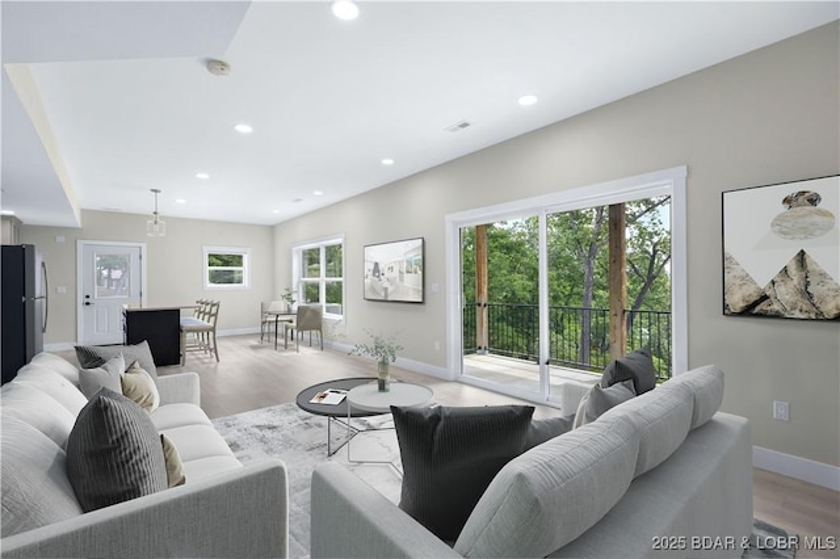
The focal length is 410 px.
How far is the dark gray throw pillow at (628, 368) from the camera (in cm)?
190.4
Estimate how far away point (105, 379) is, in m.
2.18
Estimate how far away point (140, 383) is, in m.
2.40
